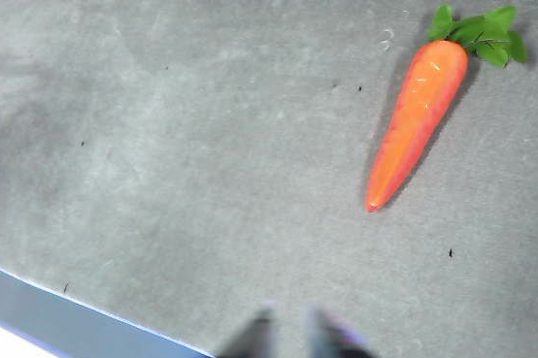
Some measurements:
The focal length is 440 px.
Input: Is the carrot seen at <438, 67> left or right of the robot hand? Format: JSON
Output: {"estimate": "right"}
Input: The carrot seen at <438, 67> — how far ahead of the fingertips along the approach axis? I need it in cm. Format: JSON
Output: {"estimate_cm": 23}
